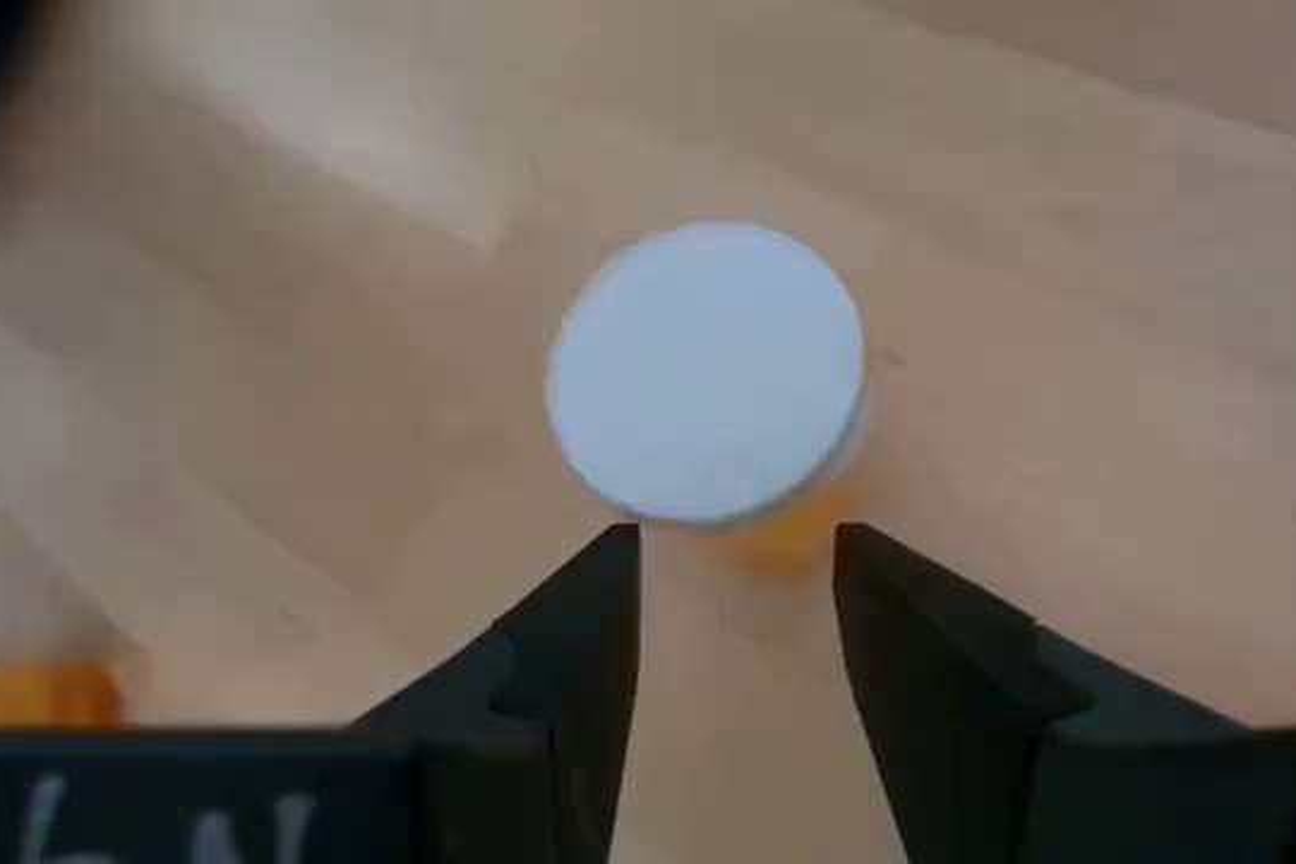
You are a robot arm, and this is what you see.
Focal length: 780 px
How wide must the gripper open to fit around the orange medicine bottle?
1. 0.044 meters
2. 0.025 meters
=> 1
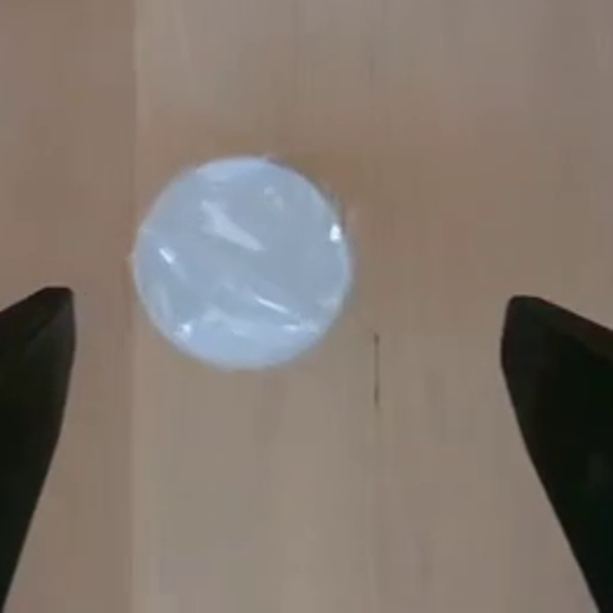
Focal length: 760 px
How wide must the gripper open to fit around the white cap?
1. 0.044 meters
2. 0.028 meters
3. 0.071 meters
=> 1
